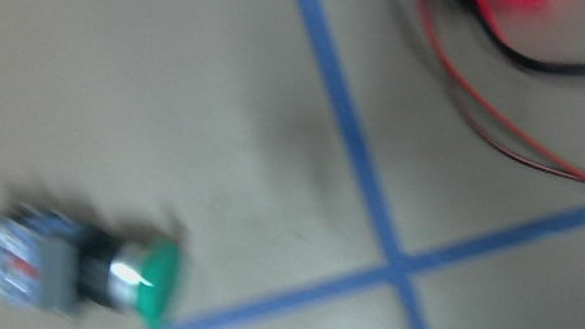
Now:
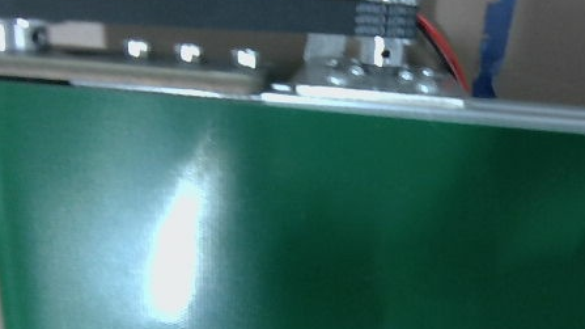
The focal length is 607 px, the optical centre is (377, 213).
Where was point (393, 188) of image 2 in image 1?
out of view
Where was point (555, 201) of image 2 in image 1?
out of view
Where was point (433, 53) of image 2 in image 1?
out of view
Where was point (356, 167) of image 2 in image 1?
out of view
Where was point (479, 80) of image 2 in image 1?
out of view
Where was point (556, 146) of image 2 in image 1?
out of view
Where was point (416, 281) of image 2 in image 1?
out of view
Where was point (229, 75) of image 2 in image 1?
out of view
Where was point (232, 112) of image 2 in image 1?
out of view
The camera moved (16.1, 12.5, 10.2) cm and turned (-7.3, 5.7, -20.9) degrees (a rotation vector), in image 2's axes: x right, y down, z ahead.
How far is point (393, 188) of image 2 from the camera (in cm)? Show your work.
In image 1: out of view, so can't triangulate
Depth by eye ≈ 16.7 cm
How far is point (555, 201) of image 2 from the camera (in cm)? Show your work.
In image 1: out of view, so can't triangulate
Depth by eye ≈ 16.9 cm
